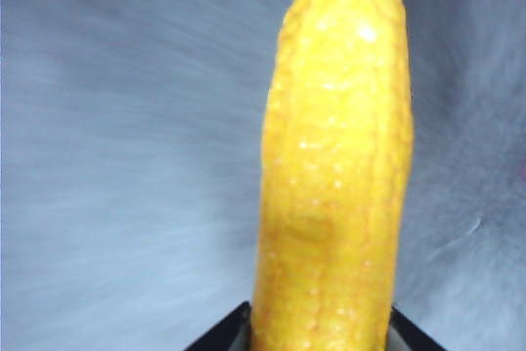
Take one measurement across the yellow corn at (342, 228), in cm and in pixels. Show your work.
True size ≈ 3.5 cm
Edges: (260, 223), (397, 232)
Apparent size = √((397 − 260)² + (232 − 223)²) = 137 px
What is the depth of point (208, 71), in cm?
15.7
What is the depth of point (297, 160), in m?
0.102
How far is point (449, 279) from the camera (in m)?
0.170
